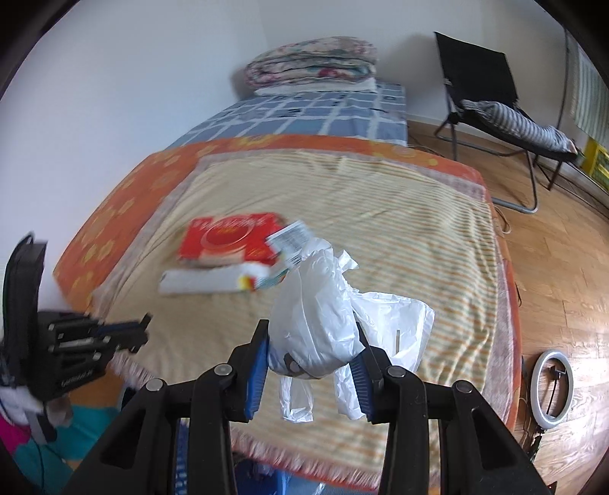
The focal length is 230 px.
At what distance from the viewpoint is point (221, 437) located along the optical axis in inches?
1.79

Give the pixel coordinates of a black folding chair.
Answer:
(491, 96)

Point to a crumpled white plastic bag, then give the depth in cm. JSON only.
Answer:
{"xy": [320, 305], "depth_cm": 10.0}

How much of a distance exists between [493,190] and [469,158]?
12.43 inches

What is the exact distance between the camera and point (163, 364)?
23.3 cm

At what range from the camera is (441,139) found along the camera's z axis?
1165 millimetres

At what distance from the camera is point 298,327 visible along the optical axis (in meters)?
0.099

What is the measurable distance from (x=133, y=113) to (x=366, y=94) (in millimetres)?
1096

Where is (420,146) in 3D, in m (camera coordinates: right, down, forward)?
(0.670, -0.697, 1.134)

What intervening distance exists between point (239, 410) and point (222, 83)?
1531 millimetres

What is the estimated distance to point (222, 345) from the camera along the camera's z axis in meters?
0.244

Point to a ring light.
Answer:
(552, 388)

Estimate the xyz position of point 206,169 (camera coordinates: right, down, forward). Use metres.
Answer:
(-0.234, -0.225, 0.482)

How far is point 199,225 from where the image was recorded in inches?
12.68

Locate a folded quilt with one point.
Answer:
(310, 61)

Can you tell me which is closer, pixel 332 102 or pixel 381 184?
pixel 381 184

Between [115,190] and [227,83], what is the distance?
93.9cm

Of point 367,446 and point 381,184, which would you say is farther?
point 381,184

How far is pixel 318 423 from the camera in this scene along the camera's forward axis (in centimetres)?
18.8

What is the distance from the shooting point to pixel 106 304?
0.293 meters

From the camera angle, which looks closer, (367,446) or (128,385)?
(367,446)
